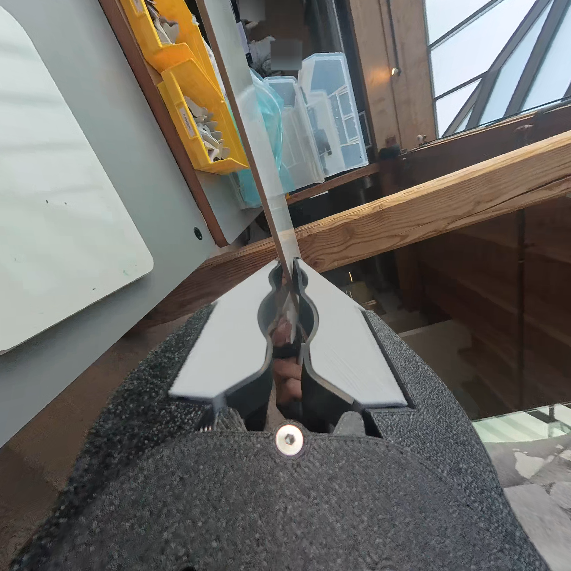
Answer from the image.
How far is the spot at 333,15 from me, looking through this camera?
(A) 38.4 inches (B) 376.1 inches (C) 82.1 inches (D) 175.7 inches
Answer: (D) 175.7 inches
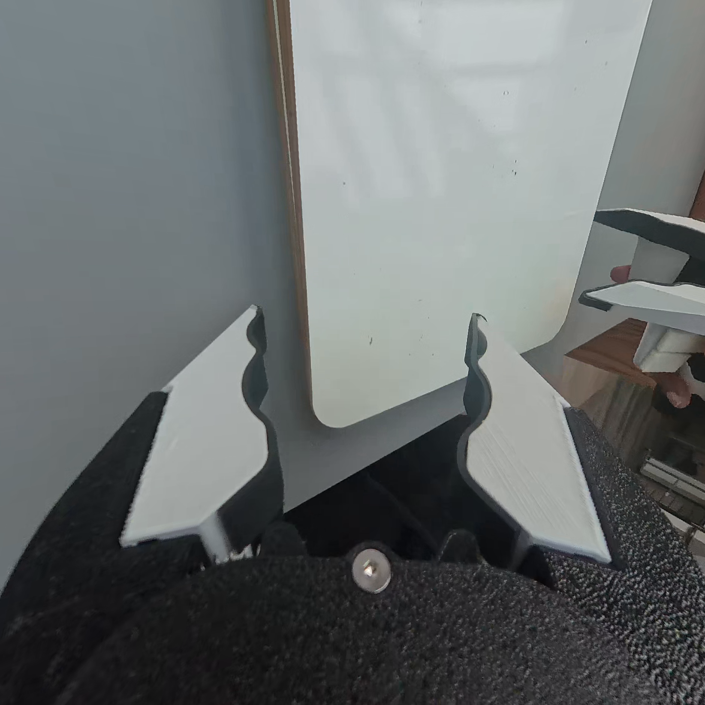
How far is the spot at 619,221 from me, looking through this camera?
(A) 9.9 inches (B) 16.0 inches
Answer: (A) 9.9 inches
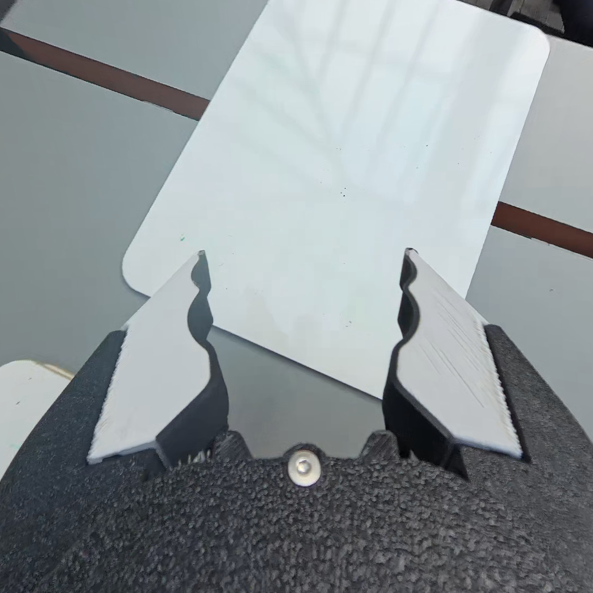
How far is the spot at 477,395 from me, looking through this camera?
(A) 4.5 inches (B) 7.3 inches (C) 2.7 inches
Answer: (C) 2.7 inches
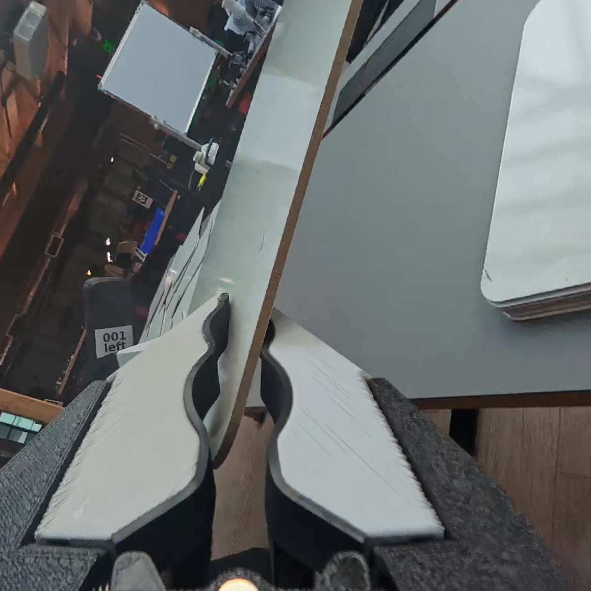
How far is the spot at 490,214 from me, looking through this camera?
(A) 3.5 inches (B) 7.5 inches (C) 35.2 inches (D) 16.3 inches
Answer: (D) 16.3 inches
